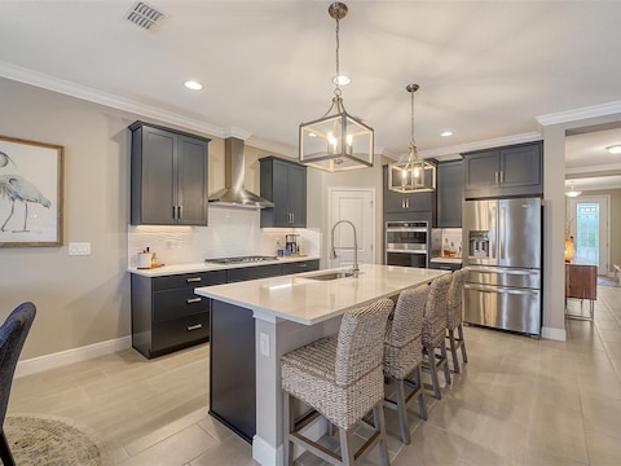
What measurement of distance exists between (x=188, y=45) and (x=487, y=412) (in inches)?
140

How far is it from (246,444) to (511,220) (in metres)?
3.75

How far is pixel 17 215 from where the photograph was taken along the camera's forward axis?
3.02 metres

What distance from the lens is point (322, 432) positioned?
200cm

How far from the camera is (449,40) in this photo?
225 cm

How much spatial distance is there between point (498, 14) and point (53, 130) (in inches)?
154

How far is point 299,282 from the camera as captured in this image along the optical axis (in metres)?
2.56

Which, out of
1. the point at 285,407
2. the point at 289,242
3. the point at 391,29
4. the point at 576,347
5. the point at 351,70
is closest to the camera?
the point at 285,407

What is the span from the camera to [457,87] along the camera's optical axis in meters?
2.97

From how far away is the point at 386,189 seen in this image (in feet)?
18.1

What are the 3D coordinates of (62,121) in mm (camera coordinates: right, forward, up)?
(-2379, 3259, 1087)

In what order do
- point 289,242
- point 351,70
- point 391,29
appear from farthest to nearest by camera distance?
point 289,242
point 351,70
point 391,29

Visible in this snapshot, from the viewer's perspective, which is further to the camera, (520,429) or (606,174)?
(606,174)

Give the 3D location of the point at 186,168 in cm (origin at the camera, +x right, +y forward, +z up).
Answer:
(-145, 389, 77)

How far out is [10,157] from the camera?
299 centimetres

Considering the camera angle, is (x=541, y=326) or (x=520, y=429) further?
(x=541, y=326)

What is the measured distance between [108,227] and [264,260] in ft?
6.04

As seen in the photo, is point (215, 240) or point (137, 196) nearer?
point (137, 196)

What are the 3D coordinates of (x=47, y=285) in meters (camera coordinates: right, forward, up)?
(-2.46, 3.18, -0.49)

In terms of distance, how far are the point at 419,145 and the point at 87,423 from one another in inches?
201

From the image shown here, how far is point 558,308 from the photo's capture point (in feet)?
11.8

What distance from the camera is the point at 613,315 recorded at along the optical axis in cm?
461

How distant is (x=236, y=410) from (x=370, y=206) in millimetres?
4060
